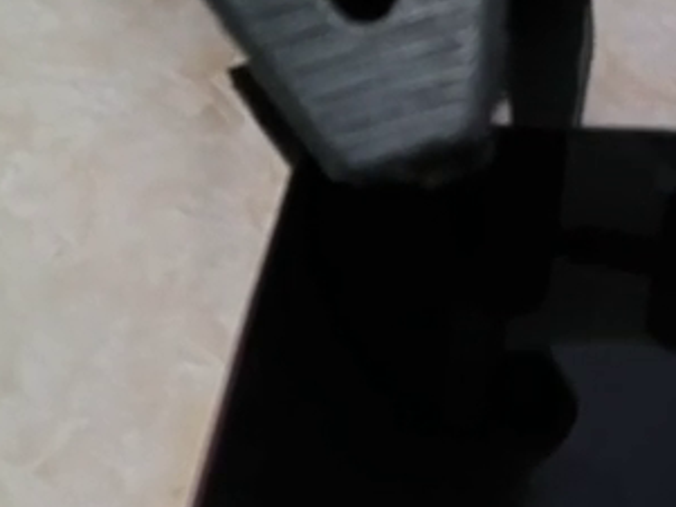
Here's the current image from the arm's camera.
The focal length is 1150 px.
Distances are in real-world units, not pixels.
The distance from the spot at pixel (34, 178) to the spot at pixel (7, 375) is 7 centimetres.
From where the picture was taken, the spot at pixel (19, 454) is about 25 centimetres away.
Looking through the camera, the spot at pixel (605, 93) is about 39 centimetres away.
The spot at pixel (7, 375) appears at a camera distance of 27 centimetres.
From the viewpoint of this photo, the spot at pixel (245, 198) is 32 centimetres away.
